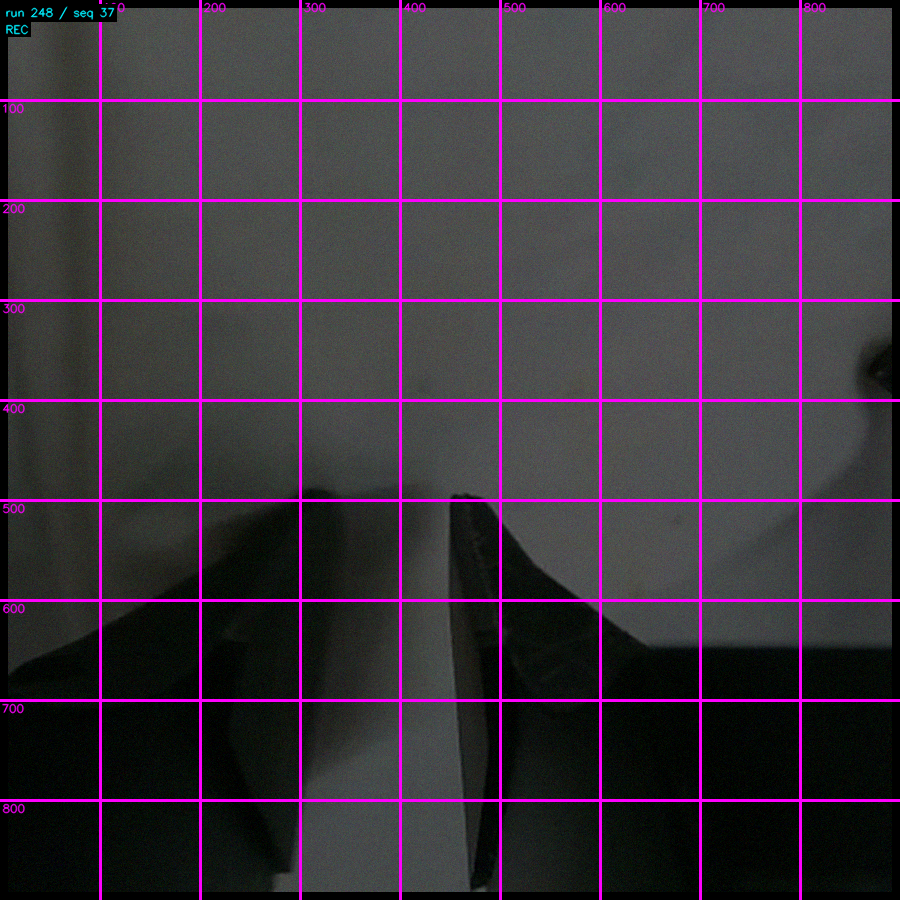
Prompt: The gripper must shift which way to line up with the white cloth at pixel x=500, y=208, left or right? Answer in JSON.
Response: {"result": "right"}

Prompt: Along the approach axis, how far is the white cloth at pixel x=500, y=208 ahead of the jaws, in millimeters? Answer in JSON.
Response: {"result_mm": 47}

